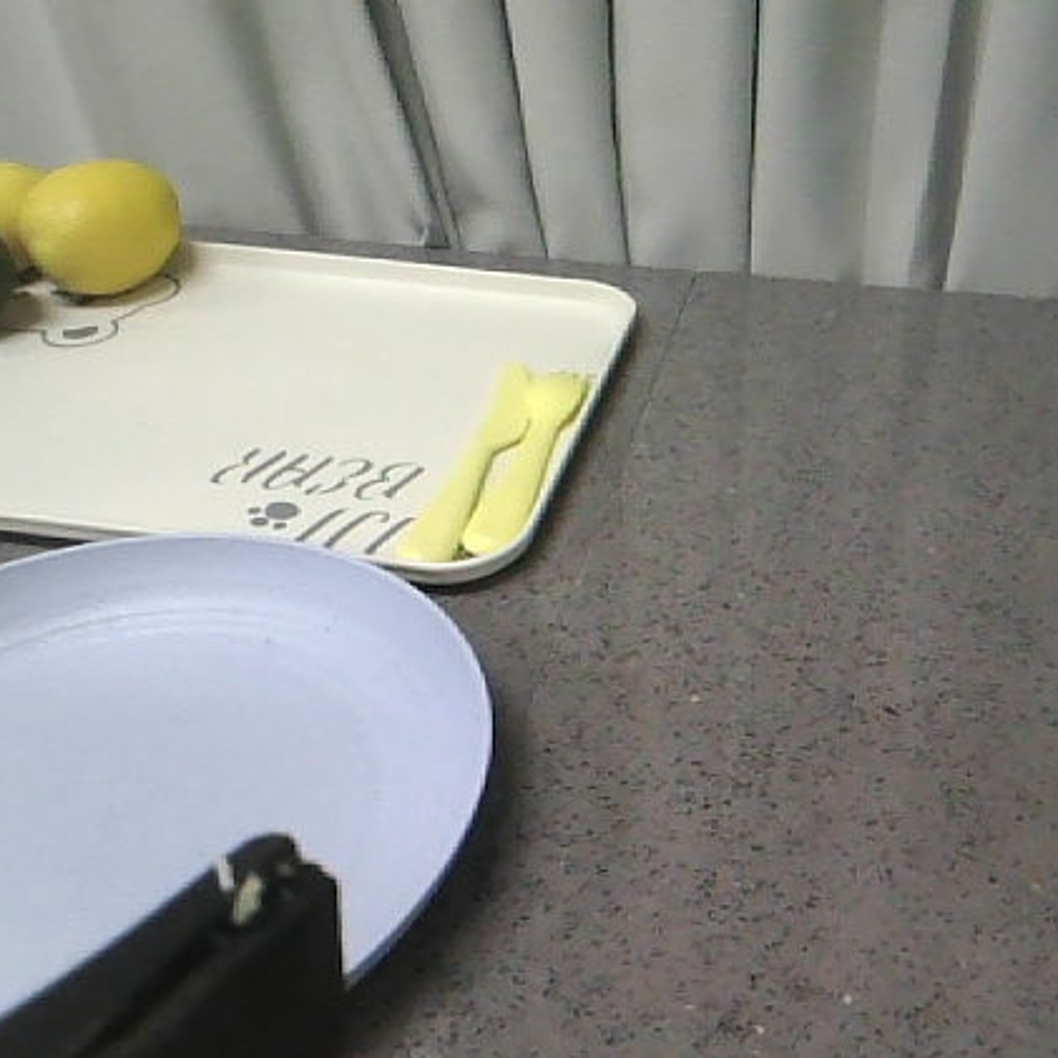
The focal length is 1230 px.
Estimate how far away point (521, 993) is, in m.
0.332
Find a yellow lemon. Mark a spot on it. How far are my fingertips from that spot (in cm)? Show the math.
Where the fingertips would meet: pixel (735, 913), depth ≈ 11.7 cm
Yellow lemon: pixel (99, 224), depth ≈ 62.7 cm
Forward = object depth − fingertip depth = 62.7 − 11.7 = 51.0 cm
Right of the fingertips ≈ -30.6 cm
Down from the fingertips ≈ -20.7 cm
Distance = √(forward² + right² + down²) = √(51.0² + (-30.6)² + (-20.7)²) = 63.0 cm
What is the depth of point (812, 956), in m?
0.344
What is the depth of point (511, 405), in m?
0.568
